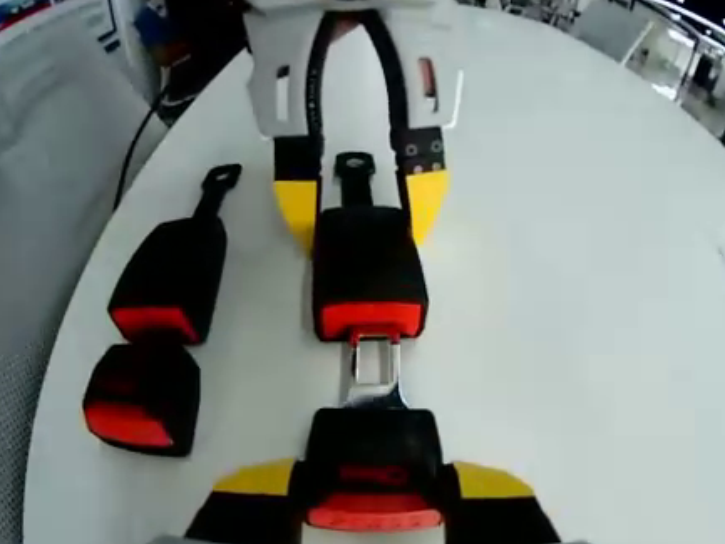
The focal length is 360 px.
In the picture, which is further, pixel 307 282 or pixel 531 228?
pixel 531 228

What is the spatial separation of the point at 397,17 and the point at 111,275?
0.722 feet

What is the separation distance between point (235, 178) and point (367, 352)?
169 mm

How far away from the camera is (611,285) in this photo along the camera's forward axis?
0.192 m

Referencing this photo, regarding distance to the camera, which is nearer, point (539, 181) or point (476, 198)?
point (476, 198)

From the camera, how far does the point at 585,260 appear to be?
0.205 m

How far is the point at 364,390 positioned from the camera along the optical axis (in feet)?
0.464

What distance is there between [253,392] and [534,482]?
133 mm

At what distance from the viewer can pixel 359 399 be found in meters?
0.139

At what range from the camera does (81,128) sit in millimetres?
215

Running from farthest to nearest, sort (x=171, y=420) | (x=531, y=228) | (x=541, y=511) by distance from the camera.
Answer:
1. (x=531, y=228)
2. (x=171, y=420)
3. (x=541, y=511)

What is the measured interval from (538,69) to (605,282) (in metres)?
0.516

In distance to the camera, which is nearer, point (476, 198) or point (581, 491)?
point (581, 491)

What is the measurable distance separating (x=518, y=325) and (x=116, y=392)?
19.3 cm

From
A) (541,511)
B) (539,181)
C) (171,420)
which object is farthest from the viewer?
(539,181)

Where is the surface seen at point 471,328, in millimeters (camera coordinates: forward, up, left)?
(170, -28, -55)

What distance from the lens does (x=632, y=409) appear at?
0.456 feet

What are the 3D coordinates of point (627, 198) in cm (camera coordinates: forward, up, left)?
(26.0, 7.7, -24.7)

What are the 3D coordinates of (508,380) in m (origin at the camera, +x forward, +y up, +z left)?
(0.152, -0.050, -0.069)

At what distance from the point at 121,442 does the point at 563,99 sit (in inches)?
23.29

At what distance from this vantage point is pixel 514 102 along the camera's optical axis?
0.369 m

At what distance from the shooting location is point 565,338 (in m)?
0.167

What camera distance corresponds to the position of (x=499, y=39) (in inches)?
25.75
